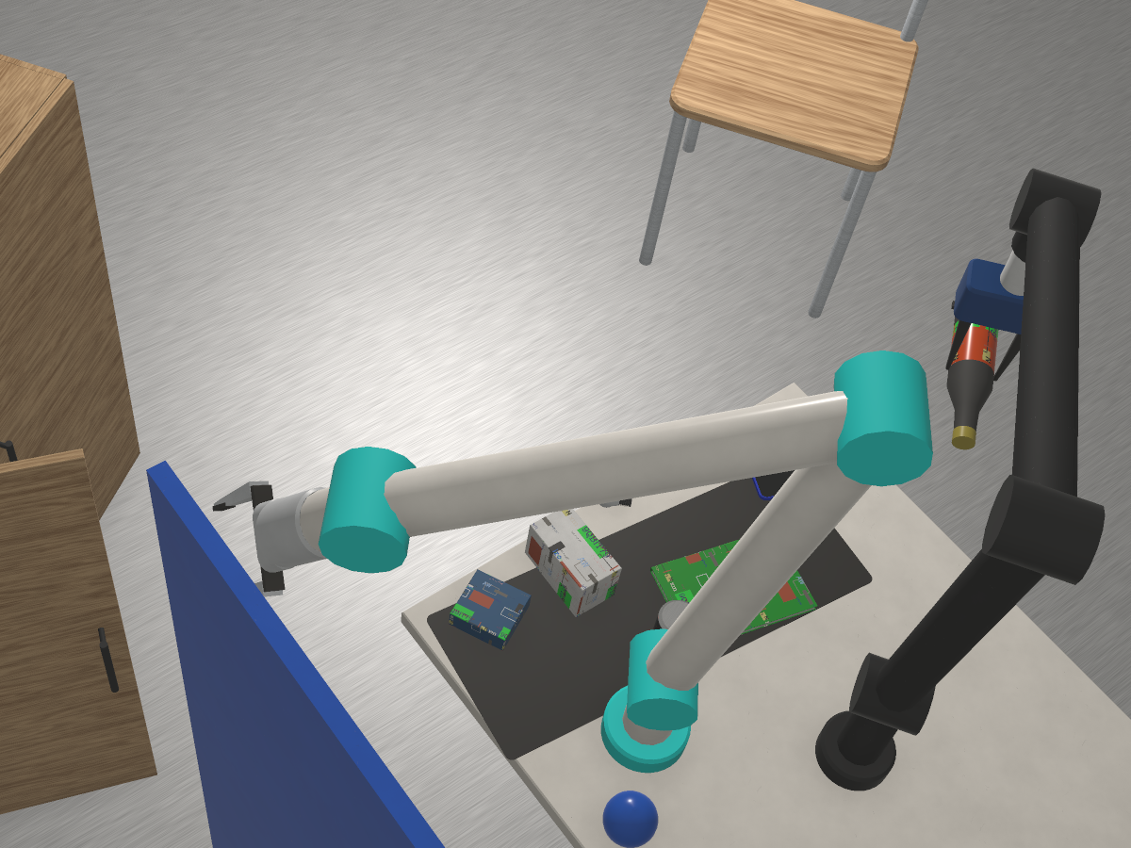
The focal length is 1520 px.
### Is the box @ (489, 610) small enough across to fit a 0.2 ft opening?
[A] No [B] Yes
[A]

### Camera distance of the ball?
[A] 11 ft [B] 2 ft [C] 3 ft [D] 6 ft
[D]

